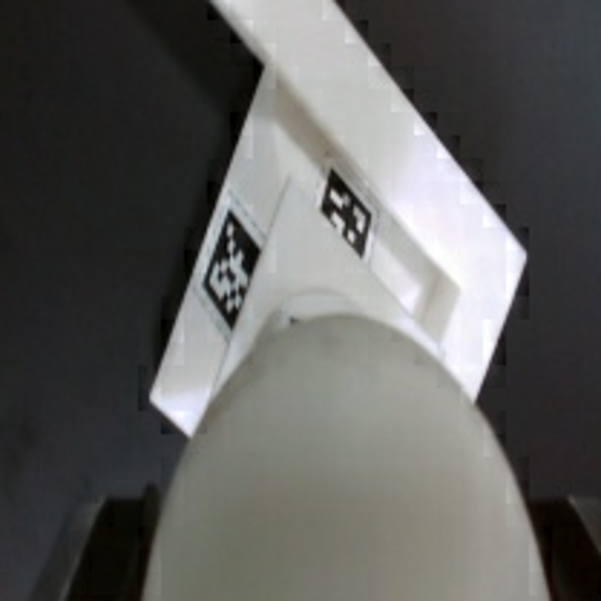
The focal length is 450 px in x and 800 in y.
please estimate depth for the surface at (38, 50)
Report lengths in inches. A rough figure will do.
roughly 7 inches

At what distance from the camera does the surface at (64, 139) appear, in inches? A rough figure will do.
roughly 7 inches

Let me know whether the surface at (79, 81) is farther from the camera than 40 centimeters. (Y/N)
N

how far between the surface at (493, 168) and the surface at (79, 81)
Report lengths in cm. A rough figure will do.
roughly 17 centimeters

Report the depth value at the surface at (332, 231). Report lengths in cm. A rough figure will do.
roughly 13 centimeters

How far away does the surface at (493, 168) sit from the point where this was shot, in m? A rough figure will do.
roughly 0.20 meters

